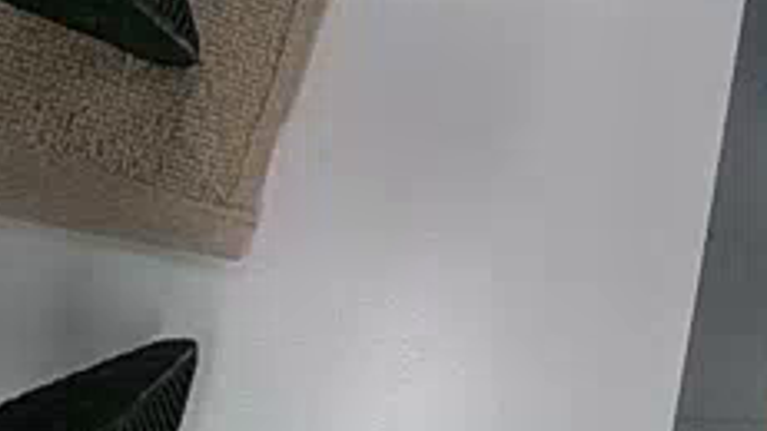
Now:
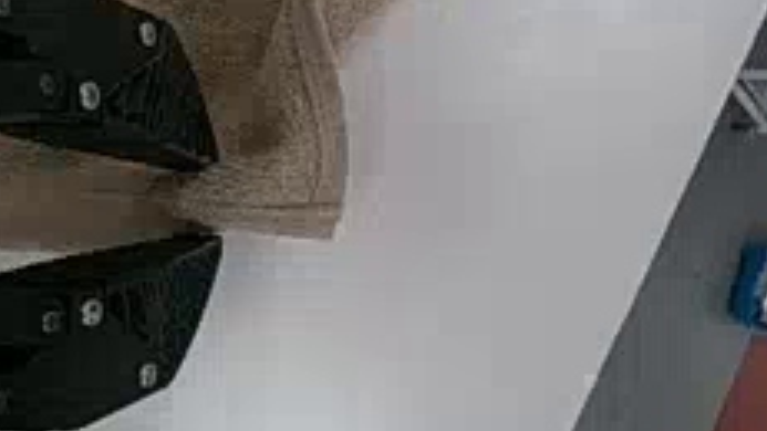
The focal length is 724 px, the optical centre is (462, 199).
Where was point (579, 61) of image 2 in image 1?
out of view
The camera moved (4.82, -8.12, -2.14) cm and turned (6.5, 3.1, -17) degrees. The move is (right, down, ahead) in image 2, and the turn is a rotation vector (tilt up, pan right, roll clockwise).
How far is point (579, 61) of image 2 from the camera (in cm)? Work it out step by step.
Same point in image 1: out of view, so can't triangulate
Depth ≈ 32.7 cm
